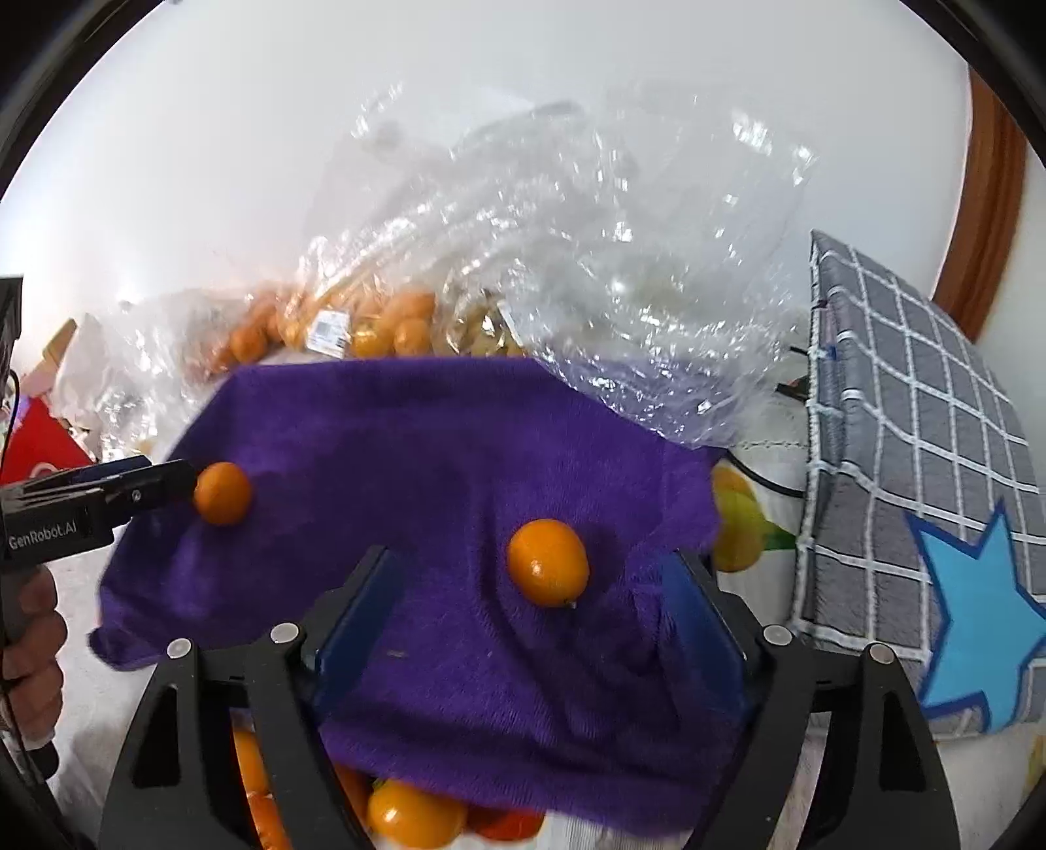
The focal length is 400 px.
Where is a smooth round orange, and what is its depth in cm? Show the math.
Location: (546, 553)
Edges: (537, 519), (557, 606)
Size in pixels = √((557 − 537)² + (606 − 519)²) = 89 px
Actual size ≈ 3.5 cm
Distance = focal length × actual size ÷ size in pixels = 400 × 3.5 ÷ 89 = 15.7 cm
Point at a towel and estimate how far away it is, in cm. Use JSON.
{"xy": [484, 697], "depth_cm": 13.3}
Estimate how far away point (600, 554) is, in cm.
17.3
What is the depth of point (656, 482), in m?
0.186
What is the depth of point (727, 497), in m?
0.195
